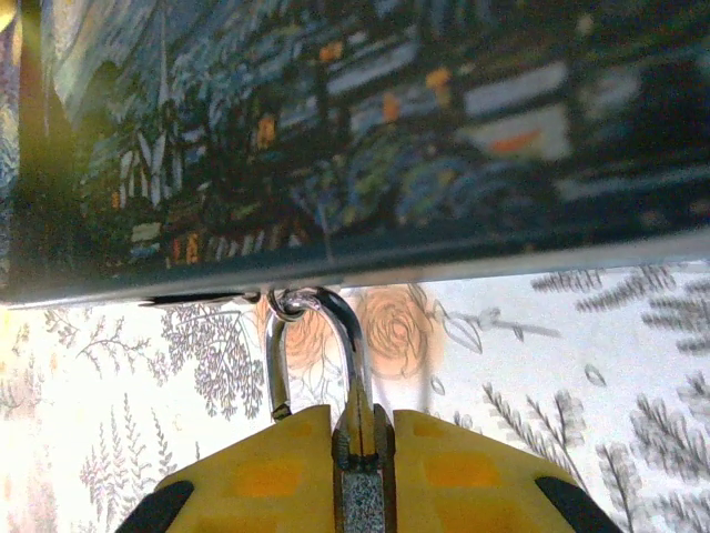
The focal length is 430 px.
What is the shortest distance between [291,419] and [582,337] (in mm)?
63

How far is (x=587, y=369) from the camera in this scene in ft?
0.298

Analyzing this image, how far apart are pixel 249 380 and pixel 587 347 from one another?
0.387 ft

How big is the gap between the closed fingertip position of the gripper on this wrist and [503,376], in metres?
0.036

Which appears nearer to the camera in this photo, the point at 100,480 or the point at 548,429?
the point at 548,429

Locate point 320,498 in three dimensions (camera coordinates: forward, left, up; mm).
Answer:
(60, 5, -32)

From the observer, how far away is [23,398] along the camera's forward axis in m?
0.350

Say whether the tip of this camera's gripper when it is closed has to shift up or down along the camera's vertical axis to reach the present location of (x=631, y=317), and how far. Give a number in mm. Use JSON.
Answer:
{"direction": "up", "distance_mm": 25}

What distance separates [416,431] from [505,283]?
0.043m

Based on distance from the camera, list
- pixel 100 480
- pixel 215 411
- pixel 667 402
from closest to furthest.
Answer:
pixel 667 402
pixel 215 411
pixel 100 480

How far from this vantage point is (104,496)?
0.797 feet

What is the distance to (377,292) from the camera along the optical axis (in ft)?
0.414

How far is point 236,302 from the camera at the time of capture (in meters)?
0.168

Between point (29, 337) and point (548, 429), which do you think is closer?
point (548, 429)

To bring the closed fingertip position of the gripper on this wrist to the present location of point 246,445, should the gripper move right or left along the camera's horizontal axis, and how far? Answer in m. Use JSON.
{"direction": "left", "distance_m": 0.020}

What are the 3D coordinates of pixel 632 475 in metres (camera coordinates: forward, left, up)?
(0.085, -0.055, -0.042)

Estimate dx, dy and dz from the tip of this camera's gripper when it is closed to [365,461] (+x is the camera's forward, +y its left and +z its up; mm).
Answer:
(-22, 0, 3)

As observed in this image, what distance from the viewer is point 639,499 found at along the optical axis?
8.4 cm

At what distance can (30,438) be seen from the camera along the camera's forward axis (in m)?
0.334

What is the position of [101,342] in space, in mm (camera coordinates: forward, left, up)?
(254, 152, -45)

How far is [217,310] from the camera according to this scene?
0.178 metres

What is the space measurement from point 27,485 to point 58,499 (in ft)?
0.235

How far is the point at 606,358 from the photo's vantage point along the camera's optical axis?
8.9 cm

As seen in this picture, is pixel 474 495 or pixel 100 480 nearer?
pixel 474 495

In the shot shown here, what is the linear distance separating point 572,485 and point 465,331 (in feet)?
0.165

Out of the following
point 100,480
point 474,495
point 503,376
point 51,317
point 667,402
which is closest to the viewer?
point 474,495
